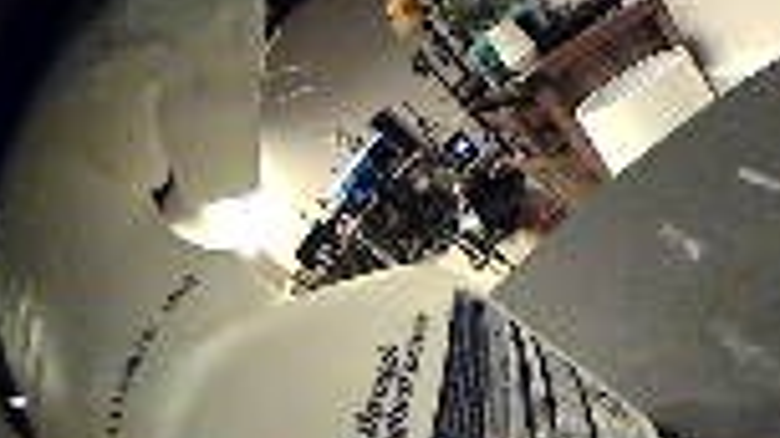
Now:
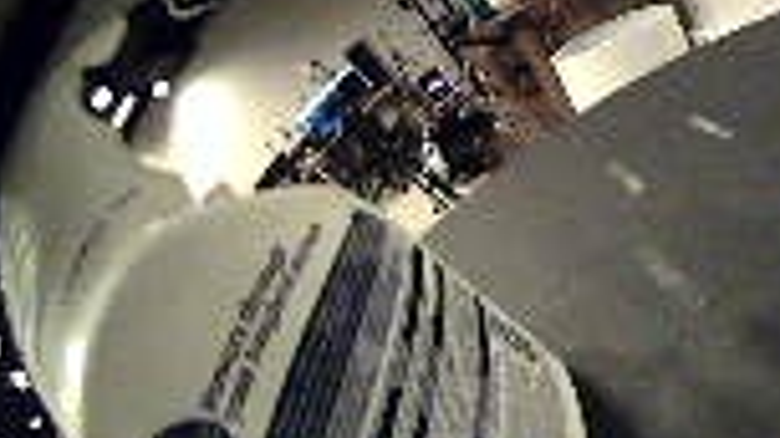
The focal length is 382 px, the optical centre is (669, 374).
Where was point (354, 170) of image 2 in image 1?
[392, 234]
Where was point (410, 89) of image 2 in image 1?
[438, 153]
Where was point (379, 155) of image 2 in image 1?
[416, 218]
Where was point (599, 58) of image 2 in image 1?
[622, 111]
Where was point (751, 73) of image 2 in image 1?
out of view
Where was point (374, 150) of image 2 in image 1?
[410, 214]
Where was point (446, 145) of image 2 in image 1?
[479, 205]
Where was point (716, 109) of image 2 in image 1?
[761, 159]
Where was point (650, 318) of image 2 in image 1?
[732, 392]
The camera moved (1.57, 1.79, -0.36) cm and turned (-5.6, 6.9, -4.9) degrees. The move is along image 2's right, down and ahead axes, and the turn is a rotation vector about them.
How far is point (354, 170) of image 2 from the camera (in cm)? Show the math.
Same point in image 1: (392, 234)
Lens distortion: too large to triangulate
Depth by eye ≈ 278.6 cm
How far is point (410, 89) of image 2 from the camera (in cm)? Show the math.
Same point in image 1: (438, 153)
Lens distortion: too large to triangulate
Depth by eye ≈ 281.7 cm
